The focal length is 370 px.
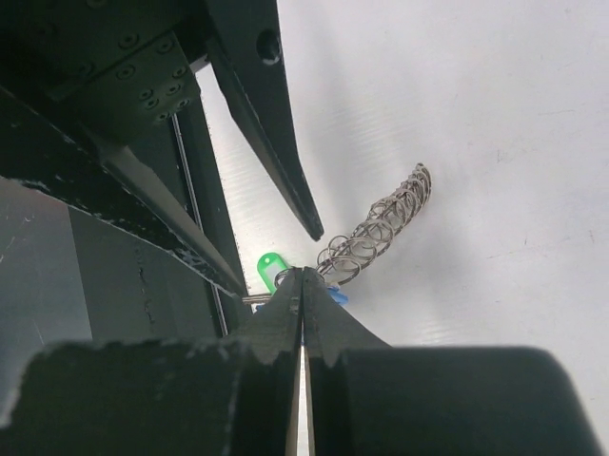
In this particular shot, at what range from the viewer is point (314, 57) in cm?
32.2

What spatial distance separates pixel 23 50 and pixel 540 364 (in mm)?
117

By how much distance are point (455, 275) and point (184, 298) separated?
0.232 metres

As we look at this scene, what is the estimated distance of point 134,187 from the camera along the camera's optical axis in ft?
0.353

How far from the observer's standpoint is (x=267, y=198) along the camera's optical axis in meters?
0.324

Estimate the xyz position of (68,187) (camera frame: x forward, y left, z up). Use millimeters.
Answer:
(97, 63, 12)

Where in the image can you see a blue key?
(335, 296)

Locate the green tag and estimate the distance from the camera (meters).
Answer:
(269,269), 0.316 meters

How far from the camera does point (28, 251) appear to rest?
0.380m

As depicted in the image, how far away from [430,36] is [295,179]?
0.241 metres

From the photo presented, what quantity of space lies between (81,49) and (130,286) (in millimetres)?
290

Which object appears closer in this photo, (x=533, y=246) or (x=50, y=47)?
(x=50, y=47)

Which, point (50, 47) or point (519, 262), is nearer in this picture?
point (50, 47)

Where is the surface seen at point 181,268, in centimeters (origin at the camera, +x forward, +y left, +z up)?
(33.7, 11.3, -3.2)

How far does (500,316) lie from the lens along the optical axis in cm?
27.4

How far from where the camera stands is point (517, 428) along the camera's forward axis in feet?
0.096

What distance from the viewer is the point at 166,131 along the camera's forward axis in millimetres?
351

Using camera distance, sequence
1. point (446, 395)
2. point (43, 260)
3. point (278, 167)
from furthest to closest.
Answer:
point (43, 260), point (278, 167), point (446, 395)

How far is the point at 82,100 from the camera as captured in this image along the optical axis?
112 millimetres

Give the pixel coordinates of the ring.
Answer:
[385,224]
